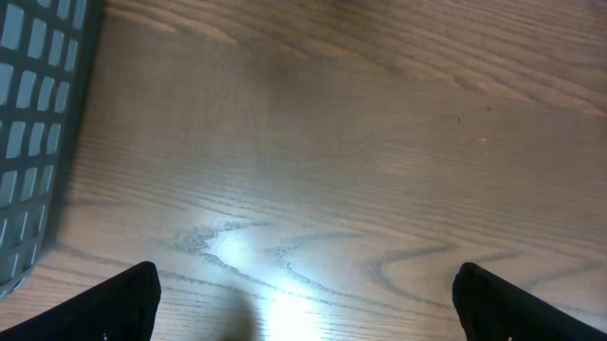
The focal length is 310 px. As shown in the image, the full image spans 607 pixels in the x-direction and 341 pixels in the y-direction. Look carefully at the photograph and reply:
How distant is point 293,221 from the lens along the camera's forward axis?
0.338m

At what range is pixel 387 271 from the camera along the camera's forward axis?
0.355 m

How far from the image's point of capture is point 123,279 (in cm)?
7.9

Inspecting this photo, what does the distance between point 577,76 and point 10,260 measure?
1.943ft

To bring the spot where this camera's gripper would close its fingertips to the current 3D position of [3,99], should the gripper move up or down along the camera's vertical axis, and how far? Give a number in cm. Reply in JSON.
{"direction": "up", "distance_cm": 7.9}

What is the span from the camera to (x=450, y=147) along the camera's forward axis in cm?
35.0

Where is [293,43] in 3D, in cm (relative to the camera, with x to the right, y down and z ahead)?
(-1.3, -13.4, 32.2)

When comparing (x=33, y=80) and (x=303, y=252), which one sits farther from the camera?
(x=303, y=252)

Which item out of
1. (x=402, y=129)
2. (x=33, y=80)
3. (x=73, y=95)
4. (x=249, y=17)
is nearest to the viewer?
(x=33, y=80)

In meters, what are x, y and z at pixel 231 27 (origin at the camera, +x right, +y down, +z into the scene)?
(-0.076, -0.147, 0.314)

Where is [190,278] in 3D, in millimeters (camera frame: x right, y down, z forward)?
(-126, 117, 332)

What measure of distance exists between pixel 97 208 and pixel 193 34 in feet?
0.671

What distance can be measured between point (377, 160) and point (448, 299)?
0.625 feet

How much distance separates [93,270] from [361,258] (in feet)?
0.947

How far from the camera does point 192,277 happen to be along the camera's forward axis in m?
0.332

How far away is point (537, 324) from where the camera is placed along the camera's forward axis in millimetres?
62

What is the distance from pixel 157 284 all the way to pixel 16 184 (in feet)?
0.688

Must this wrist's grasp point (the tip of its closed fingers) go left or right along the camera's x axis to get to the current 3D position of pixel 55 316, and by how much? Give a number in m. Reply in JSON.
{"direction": "left", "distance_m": 0.049}

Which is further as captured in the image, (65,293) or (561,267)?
(561,267)

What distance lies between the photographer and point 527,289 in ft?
1.231

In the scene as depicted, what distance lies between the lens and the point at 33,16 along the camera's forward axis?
0.201 meters

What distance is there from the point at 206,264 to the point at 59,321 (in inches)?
11.33

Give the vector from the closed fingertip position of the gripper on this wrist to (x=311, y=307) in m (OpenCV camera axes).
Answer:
(0.007, 0.121, 0.254)

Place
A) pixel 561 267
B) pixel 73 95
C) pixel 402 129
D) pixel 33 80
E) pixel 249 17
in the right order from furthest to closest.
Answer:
pixel 561 267, pixel 402 129, pixel 249 17, pixel 73 95, pixel 33 80

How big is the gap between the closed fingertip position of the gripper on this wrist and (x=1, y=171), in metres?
0.236

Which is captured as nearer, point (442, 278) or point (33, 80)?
point (33, 80)

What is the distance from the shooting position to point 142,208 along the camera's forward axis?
32.0cm
